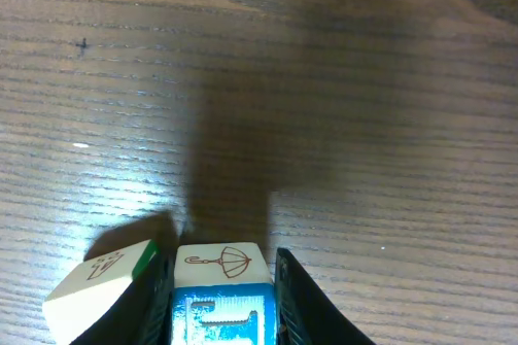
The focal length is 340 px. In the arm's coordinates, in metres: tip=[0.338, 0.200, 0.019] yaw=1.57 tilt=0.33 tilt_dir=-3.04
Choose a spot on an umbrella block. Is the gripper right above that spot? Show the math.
Umbrella block: at (218, 266)
Where the gripper would land: (216, 280)
Offset right in the image ≈ 0.000 m
Offset up in the image ≈ 0.002 m
Image right, in the arm's axes = (cos(yaw), sin(yaw)) = (cos(1.57), sin(1.57)) = (0.001, 1.000)
Image up, in the arm's axes = (-sin(yaw), cos(yaw)) = (-1.000, 0.001)
Move = offset right × image right + offset up × image up = 0.000 × (0.001, 1.000) + 0.002 × (-1.000, 0.001) = (-0.002, 0.000) m
Target = tip + move = (0.338, 0.200) + (-0.002, 0.000) = (0.336, 0.200) m
Distance to move = √((-0.002)² + 0.000²) = 0.002 m
Lined up (within 0.02 m)? 0.002 < 0.02, so yes
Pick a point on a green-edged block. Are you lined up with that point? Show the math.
Green-edged block: at (102, 281)
Where the gripper would land: (216, 280)
Offset right in the image ≈ -0.036 m
Offset up in the image ≈ -0.005 m
Image right, in the arm's axes = (cos(yaw), sin(yaw)) = (cos(1.57), sin(1.57)) = (0.001, 1.000)
Image up, in the arm's axes = (-sin(yaw), cos(yaw)) = (-1.000, 0.001)
Move = offset right × image right + offset up × image up = -0.036 × (0.001, 1.000) + (-0.005) × (-1.000, 0.001) = (0.005, -0.036) m
Target = tip + move = (0.338, 0.200) + (0.005, -0.036) = (0.343, 0.164) m
Distance to move = √(0.005² + (-0.036)²) = 0.036 m
Lined up (within 0.02 m)? 0.036 ≥ 0.02, so no
